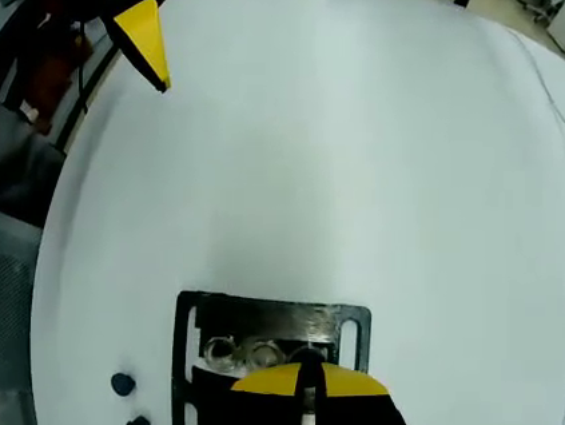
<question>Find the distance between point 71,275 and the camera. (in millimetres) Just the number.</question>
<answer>200</answer>
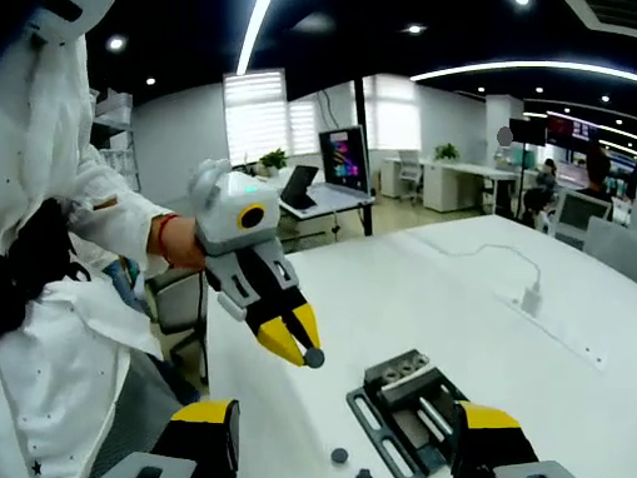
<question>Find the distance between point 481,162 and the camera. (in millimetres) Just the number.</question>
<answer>5317</answer>
